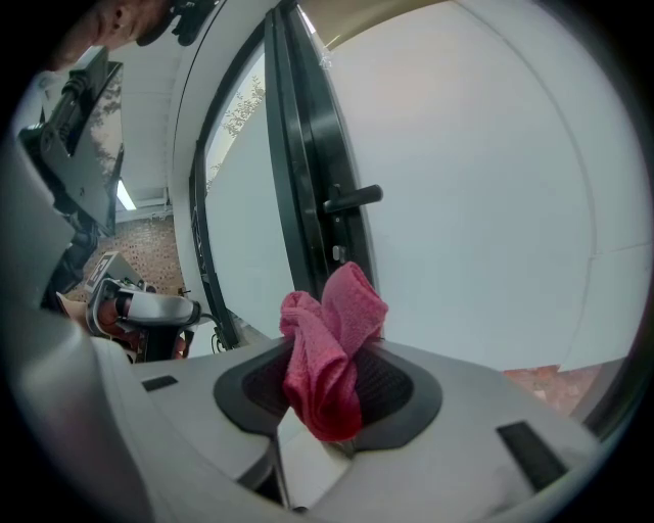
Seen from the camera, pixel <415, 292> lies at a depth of 11 in.
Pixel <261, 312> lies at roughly 31 in from the camera.
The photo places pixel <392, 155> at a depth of 10 in.
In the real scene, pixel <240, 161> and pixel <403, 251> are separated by 37 in, point to point.
